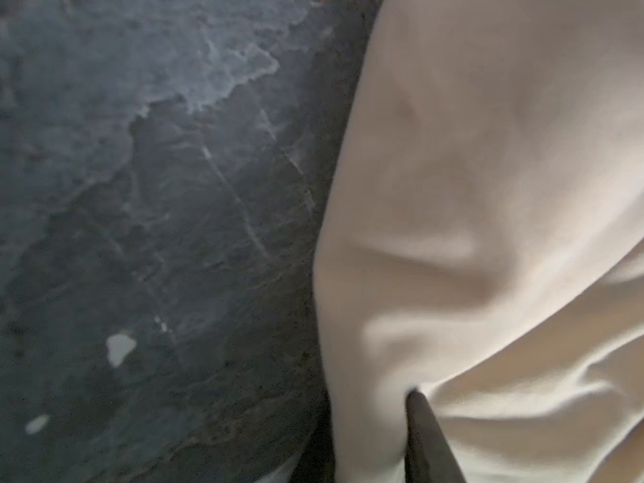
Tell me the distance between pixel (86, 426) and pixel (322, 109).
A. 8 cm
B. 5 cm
A. 8 cm
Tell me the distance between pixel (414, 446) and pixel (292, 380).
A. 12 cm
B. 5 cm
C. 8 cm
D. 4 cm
D. 4 cm
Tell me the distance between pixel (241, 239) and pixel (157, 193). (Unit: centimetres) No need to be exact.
2 cm
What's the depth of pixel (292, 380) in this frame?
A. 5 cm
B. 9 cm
B. 9 cm
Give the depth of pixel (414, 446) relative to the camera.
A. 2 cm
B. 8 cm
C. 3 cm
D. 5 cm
B. 8 cm
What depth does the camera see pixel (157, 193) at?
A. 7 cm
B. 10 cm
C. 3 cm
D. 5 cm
A. 7 cm
